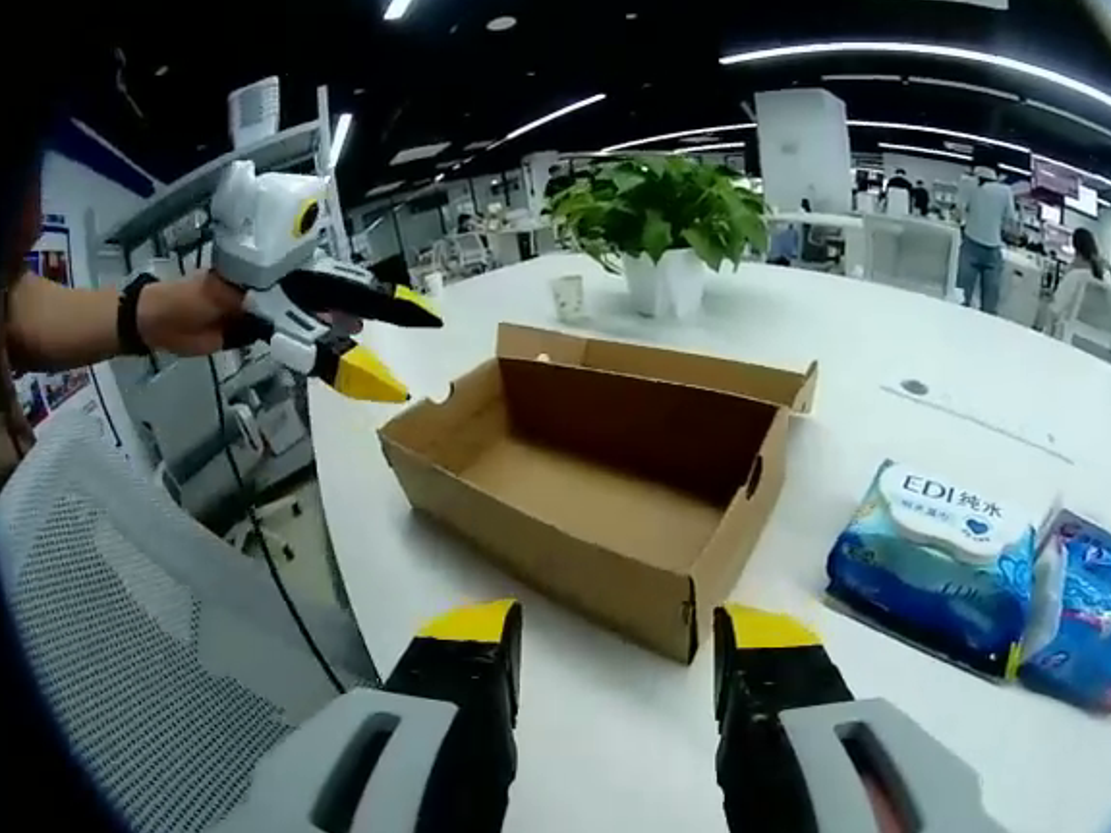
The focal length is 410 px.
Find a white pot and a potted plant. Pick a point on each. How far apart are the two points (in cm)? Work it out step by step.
White pot: pixel (665, 288), depth ~ 69.4 cm
Potted plant: pixel (675, 215), depth ~ 60.2 cm
Offset in the image plane ~ 10.2 cm
Depth offset = 69.4 - 60.2 = 9.2 cm
Total distance = sqrt(offset in the image plane**2 + depth offset**2) = sqrt(10.2**2 + 9.2**2) = 13.7 cm
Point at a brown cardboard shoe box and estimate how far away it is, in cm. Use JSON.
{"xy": [615, 470], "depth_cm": 36.1}
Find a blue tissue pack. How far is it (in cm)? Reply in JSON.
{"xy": [932, 559], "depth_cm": 16.8}
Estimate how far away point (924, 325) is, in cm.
60.2
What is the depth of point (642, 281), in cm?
70.8
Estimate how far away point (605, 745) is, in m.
0.163
